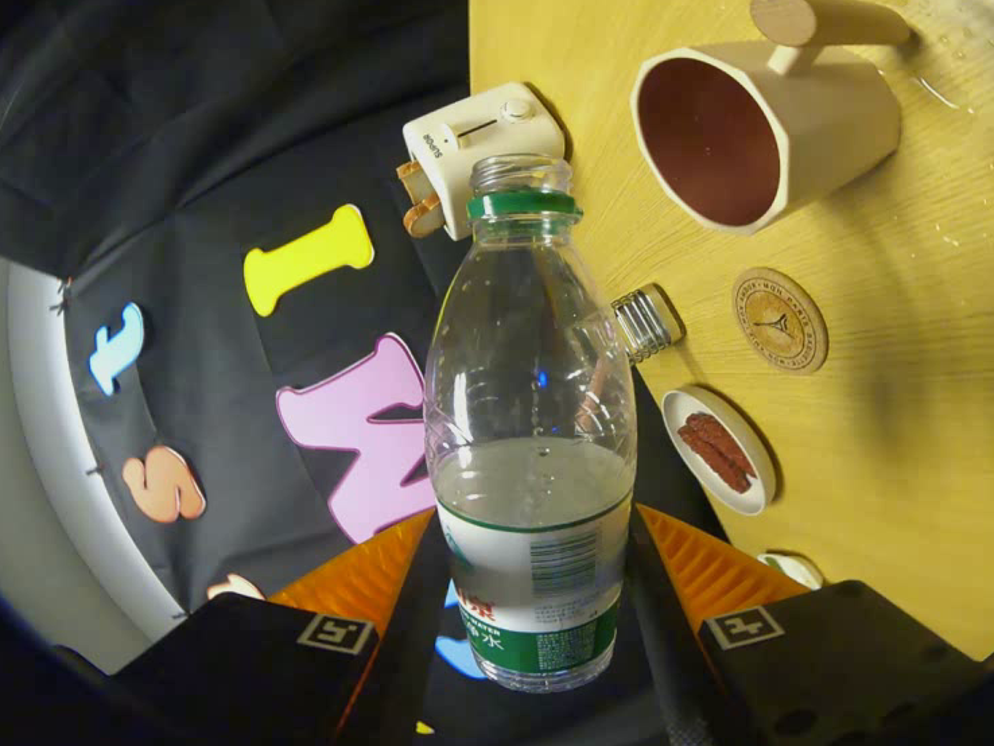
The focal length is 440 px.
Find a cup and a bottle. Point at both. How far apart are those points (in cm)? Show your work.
Cup: pixel (713, 100), depth: about 16.0 cm
Bottle: pixel (527, 376), depth: about 10.2 cm
Difference in the image plane: about 15.4 cm
Depth difference = 16.0 - 10.2 = 5.8 cm
Straight-line distance = sqrt(difference in the image plane^2 + depth difference^2) = sqrt(15.4^2 + 5.8^2) = 16.5 cm
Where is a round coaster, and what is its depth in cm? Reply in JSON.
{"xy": [779, 315], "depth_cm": 30.1}
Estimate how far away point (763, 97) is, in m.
0.105
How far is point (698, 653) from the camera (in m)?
0.061
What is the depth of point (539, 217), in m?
0.108
